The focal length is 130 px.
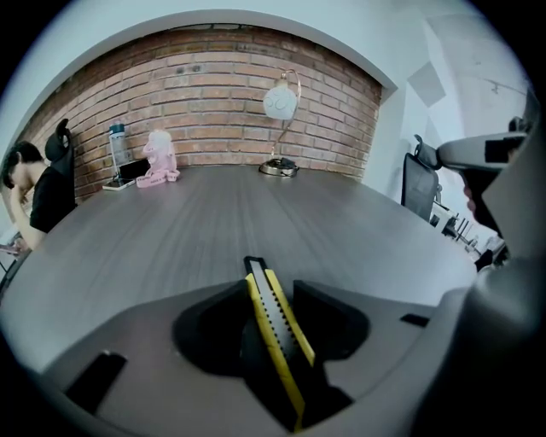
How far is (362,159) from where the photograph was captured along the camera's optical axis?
0.727 meters

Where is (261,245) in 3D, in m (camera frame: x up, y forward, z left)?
(-0.033, 0.156, 0.013)

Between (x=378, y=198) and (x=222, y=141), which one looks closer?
(x=378, y=198)

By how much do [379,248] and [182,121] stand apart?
755 millimetres

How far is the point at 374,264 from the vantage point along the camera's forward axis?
14.2 cm

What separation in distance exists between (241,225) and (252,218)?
1.03 inches

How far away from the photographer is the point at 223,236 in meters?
0.161

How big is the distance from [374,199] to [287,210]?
382 millimetres

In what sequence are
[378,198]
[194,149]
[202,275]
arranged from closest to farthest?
[202,275], [378,198], [194,149]

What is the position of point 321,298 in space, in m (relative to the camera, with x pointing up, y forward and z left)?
(-0.047, 0.067, -0.030)

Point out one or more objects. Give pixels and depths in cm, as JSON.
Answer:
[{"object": "utility knife", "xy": [273, 320], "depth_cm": 8.1}]

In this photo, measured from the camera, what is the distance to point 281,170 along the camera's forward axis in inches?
17.94

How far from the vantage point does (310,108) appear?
1.652 feet

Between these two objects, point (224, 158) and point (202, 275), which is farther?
point (224, 158)

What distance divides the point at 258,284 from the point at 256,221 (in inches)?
4.36

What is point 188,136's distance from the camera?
445 mm

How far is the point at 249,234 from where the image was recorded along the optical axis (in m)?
0.171

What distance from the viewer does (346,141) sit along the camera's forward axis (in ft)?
2.086
